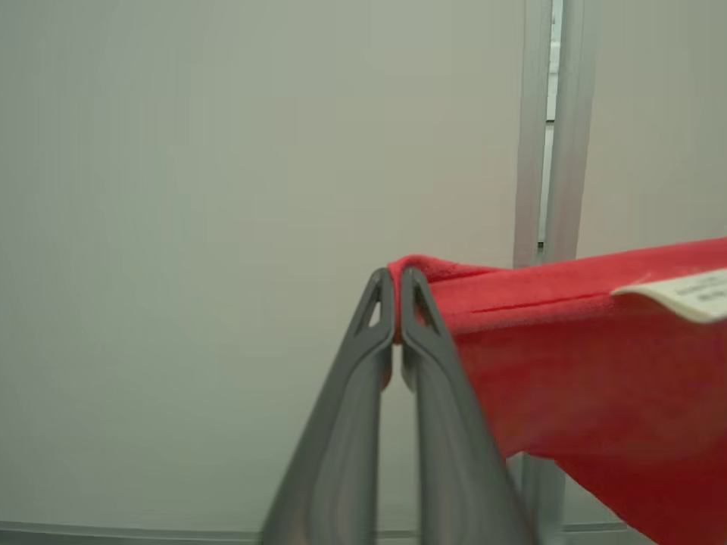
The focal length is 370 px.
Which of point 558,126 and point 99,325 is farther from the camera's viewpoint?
point 99,325

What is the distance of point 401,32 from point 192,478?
27.97 inches

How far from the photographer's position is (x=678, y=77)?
15.13 inches

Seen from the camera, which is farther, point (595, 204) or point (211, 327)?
point (211, 327)

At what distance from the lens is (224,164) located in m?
0.46

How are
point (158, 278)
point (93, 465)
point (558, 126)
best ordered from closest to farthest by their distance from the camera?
point (558, 126), point (158, 278), point (93, 465)

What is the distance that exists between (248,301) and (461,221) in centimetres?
30.0

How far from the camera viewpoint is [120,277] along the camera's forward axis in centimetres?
51.1

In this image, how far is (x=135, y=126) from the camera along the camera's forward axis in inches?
17.69

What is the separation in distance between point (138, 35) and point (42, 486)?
733mm

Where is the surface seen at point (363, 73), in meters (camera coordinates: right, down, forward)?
(0.000, -0.231, 0.414)

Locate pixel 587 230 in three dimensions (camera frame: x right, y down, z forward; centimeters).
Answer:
(27.8, -5.2, 43.6)

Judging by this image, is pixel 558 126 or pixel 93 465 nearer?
pixel 558 126

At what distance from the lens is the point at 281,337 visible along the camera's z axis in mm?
516

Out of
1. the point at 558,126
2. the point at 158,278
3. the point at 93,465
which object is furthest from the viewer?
the point at 93,465

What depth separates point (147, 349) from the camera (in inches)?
21.31

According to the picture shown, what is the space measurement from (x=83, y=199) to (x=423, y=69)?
18.06 inches

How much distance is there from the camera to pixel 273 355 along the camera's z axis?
525 millimetres

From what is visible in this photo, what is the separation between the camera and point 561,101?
0.41 m

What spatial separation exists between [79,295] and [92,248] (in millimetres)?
76

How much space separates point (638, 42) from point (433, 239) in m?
0.32

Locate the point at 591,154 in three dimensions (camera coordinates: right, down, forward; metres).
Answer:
(0.271, -0.141, 0.415)

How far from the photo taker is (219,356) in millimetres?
534
